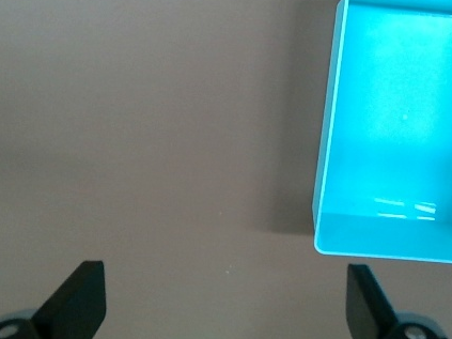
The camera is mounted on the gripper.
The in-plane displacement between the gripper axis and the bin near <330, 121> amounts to 99 mm to the right and 24 mm up.
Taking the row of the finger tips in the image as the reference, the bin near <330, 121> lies above it.
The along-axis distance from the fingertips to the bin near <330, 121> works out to 317 mm.
